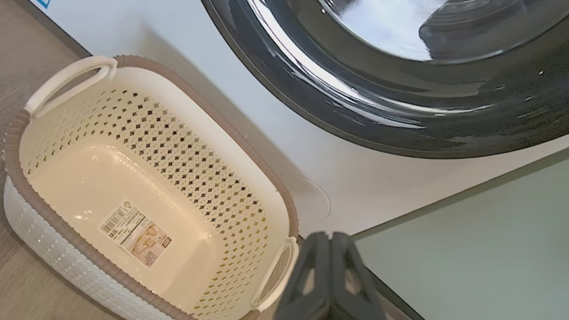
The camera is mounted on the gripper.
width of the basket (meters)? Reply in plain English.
Best guess: 0.300 m.
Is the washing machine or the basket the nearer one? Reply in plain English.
The washing machine is closer.
